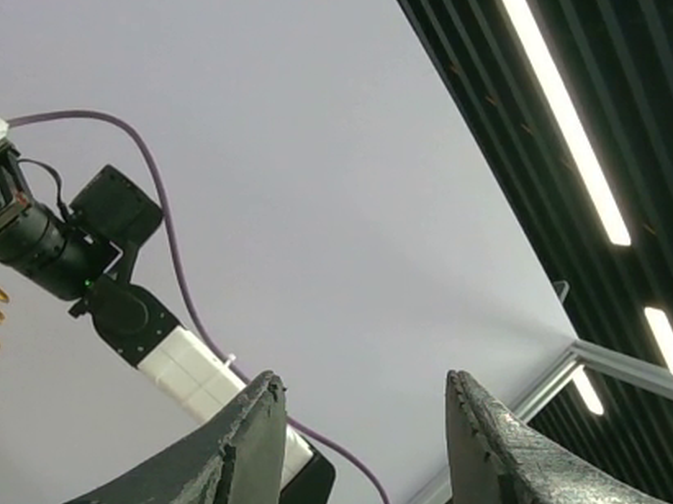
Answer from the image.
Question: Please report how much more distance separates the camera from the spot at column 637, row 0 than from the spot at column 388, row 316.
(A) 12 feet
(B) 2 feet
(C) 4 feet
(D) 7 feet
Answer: C

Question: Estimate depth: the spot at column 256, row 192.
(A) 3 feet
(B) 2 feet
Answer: A

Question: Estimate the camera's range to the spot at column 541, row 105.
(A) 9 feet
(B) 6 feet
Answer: A

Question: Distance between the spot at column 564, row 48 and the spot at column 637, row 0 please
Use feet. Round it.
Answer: 1 foot

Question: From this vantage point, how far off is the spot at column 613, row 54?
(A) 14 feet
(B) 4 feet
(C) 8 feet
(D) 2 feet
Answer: C

